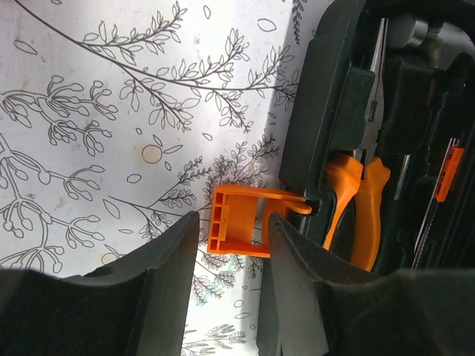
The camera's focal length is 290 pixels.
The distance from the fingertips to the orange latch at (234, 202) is 0.8 centimeters.
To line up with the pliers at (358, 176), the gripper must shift right.
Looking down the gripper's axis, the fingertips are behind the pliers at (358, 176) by 2.0 centimeters.
